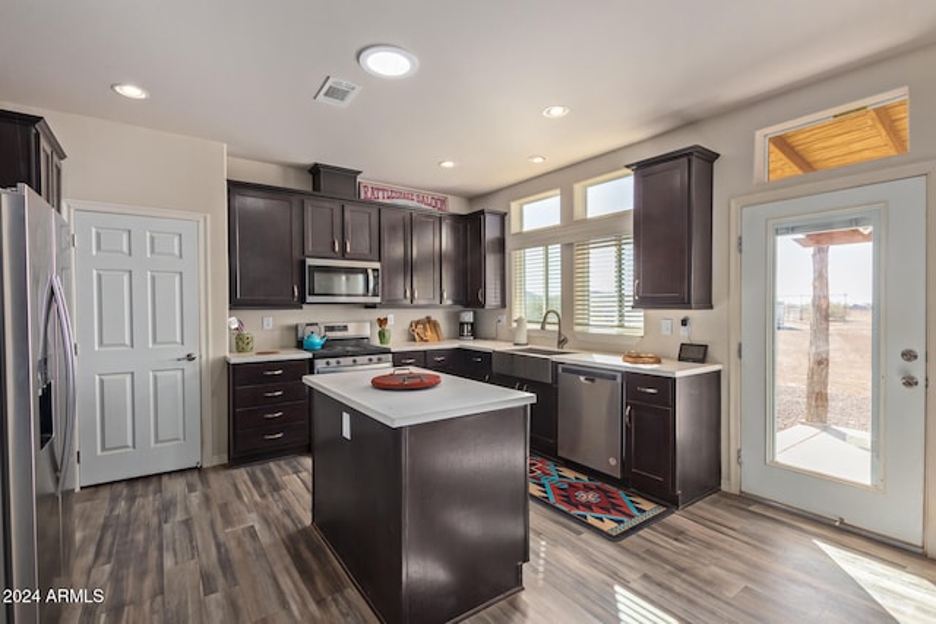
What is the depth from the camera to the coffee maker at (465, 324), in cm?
557.0
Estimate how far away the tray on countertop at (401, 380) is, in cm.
224.8
